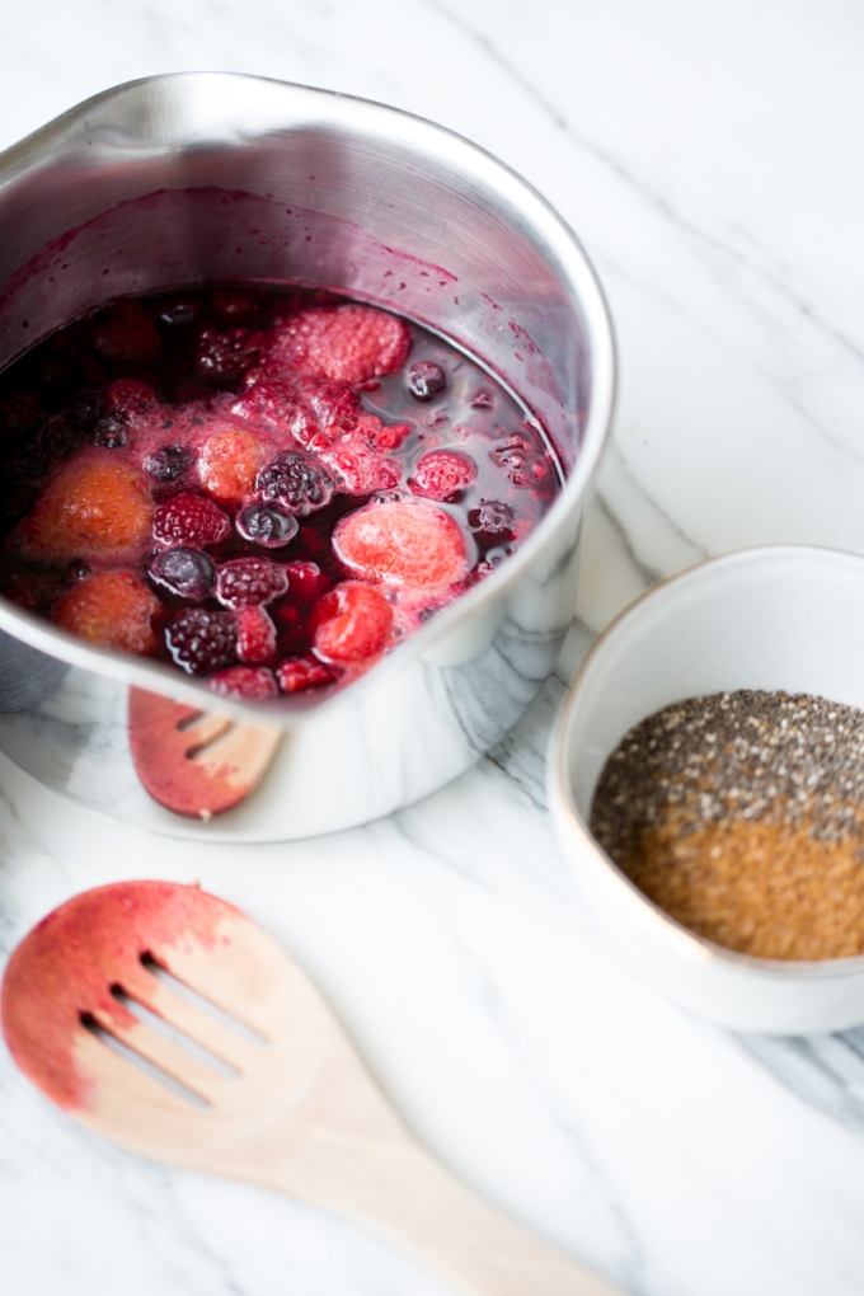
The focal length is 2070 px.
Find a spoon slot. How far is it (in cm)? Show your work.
Location: (141, 1061)
Edge pixels: (80, 1018), (207, 1107)
Span in pixels = sqrt((207 - 80)^2 + (1107 - 1018)^2) = 155 px
True span: about 3.6 cm
Distance = focal length * true span / span in pixels = 2070 * 3.6 / 155 = 48.1 cm
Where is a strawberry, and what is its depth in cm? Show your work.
Location: (342, 343)
Edge pixels: (273, 347), (409, 342)
Span in pixels = sqrt((409 - 273)^2 + (347 - 342)^2) = 136 px
True span: about 3.7 cm
Distance = focal length * true span / span in pixels = 2070 * 3.7 / 136 = 56.3 cm
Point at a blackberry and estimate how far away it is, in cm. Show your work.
Location: (295, 482)
Edge pixels: (261, 470), (332, 496)
Span in pixels = sqrt((332 - 261)^2 + (496 - 470)^2) = 76 px
True span: about 1.9 cm
Distance = focal length * true span / span in pixels = 2070 * 1.9 / 76 = 51.8 cm
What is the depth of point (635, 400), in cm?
58.0
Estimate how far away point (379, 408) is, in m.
0.545
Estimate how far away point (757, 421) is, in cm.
57.7
